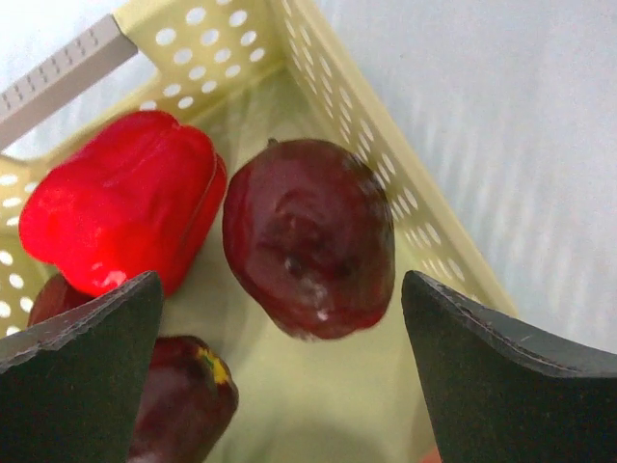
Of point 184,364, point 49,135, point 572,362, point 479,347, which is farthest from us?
point 49,135

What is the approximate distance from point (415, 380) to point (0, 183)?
8.87 inches

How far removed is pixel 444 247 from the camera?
14.6cm

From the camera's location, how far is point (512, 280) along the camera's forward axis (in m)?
0.213

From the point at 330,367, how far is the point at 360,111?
0.134m

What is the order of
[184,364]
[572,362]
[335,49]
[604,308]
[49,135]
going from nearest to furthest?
[572,362]
[335,49]
[184,364]
[604,308]
[49,135]

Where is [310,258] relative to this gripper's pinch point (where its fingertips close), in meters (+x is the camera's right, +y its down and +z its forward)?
(0.011, -0.008, 0.004)

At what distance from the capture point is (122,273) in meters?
0.170

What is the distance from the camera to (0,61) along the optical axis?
25.3 cm

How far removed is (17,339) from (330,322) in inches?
4.23

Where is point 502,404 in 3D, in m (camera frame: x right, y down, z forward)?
(0.038, 0.034, 0.084)

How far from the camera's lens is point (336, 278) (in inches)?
6.11

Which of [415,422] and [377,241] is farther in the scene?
[415,422]

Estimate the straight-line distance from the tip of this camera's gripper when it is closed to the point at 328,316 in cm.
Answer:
2.7

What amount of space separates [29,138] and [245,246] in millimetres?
183

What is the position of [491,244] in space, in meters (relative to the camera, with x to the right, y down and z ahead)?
(0.092, 0.007, 0.215)

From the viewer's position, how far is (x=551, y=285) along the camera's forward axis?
0.211 m

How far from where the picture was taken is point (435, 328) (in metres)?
0.119

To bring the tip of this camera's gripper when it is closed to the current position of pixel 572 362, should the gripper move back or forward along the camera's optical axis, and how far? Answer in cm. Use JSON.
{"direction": "back", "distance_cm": 7.6}

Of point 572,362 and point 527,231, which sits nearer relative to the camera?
point 572,362

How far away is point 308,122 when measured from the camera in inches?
8.92

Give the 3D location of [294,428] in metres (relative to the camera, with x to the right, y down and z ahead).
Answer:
(-0.008, 0.104, 0.218)

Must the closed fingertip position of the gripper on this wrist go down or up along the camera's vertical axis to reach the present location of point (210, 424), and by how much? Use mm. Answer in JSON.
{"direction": "down", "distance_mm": 66}

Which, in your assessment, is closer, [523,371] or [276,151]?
[523,371]

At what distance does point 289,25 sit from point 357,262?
0.333 feet

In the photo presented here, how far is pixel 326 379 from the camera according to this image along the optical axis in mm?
217

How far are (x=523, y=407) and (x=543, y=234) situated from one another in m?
0.160
